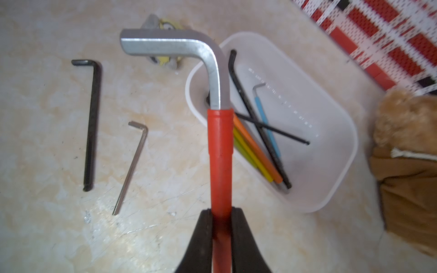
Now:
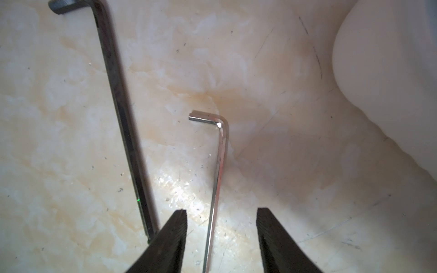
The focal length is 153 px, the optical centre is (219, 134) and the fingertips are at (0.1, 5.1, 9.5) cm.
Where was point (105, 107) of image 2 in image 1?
[83, 112]
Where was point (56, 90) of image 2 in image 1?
[56, 98]
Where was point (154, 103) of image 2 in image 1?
[112, 114]
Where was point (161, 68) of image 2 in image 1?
[121, 99]
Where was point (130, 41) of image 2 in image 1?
[108, 85]
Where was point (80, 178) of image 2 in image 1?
[51, 148]
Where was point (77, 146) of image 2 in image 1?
[56, 129]
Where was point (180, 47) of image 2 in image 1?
[133, 92]
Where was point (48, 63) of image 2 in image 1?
[57, 84]
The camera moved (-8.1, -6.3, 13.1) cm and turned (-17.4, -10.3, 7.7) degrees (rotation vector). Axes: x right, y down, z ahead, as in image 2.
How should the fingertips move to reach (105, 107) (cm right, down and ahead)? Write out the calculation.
In image 1: (83, 112)
Lens distortion: small
Corrected for the turn = (83, 112) rotated by (17.4, 10.3, -7.7) degrees = (114, 84)
Shift in y = 84 − 107 = -23 px
Pixels from centre = 84 − 134 = -50 px
Depth = (focal length × move down − pixels from centre × move ahead) ÷ shift = (153 × (-6.3) − (-50) × 13.1) ÷ (-23) = (-963.9 − (-655)) ÷ (-23) = -308.9 ÷ (-23) = 13.4 cm
Right of the camera ≈ -9.9 cm
Down from the camera ≈ -2.2 cm
Offset = (right, down, depth) − fingertips = (-9.9, -2.2, 13.4) − (0.1, 5.1, 9.5) = (-10.0, -7.3, 3.9) cm
Would closing now pinch that exact spot? no
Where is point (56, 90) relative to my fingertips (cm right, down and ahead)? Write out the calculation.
In image 1: (56, 98)
Lens distortion: small
Corrected for the turn = (56, 98) rotated by (17.4, 10.3, -7.7) degrees = (89, 75)
Shift in x = 89 − 56 = 33 px
Pixels from centre = 89 − 219 = -130 px
Depth = (focal length × move right − pixels from centre × move ahead) ÷ shift = (153 × (-8.1) − (-130) × 13.1) ÷ 33 = (-1239.3 − (-1703)) ÷ 33 = 463.7 ÷ 33 = 14.1 cm
Right of the camera ≈ -15.0 cm
Down from the camera ≈ -3.9 cm
Offset = (right, down, depth) − fingertips = (-15.0, -3.9, 14.1) − (0.1, 5.1, 9.5) = (-15.1, -9.0, 4.6) cm
Would closing now pinch that exact spot? no
